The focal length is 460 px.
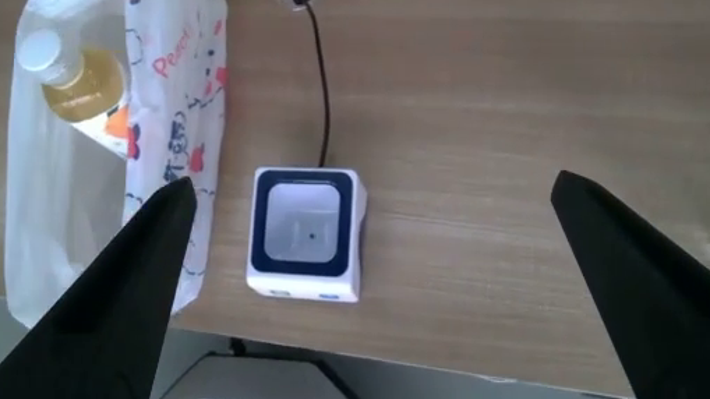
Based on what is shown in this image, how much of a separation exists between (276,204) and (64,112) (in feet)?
0.614

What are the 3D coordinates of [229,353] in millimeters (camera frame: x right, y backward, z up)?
(-310, -1105, -382)

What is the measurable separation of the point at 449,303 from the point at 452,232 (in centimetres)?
6.6

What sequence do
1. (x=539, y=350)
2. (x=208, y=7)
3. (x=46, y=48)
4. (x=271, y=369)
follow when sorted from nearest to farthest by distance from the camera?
(x=46, y=48) → (x=539, y=350) → (x=208, y=7) → (x=271, y=369)

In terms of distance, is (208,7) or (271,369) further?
(271,369)

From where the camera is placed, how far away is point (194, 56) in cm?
44.1

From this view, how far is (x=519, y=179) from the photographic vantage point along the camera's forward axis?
1.449ft

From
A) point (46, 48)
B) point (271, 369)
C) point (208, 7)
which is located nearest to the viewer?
point (46, 48)

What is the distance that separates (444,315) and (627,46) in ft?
1.079

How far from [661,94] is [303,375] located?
89.4 centimetres

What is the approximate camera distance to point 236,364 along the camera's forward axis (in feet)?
3.522

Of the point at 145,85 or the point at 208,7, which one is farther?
the point at 208,7

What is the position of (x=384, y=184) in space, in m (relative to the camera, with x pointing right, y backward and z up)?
(0.029, -0.454, 0.014)

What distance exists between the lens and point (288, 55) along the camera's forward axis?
20.28 inches

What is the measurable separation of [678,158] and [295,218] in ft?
1.177

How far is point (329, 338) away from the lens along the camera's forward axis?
0.415 meters

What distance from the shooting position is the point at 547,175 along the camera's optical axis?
44.1 cm

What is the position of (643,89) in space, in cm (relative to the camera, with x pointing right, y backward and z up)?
(28.1, -45.8, 10.7)

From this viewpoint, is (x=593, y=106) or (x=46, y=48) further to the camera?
(x=593, y=106)

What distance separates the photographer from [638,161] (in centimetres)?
43.8

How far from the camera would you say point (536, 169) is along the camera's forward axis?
1.455 feet

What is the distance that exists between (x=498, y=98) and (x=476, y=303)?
20.7 cm

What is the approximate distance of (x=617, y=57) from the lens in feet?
1.544
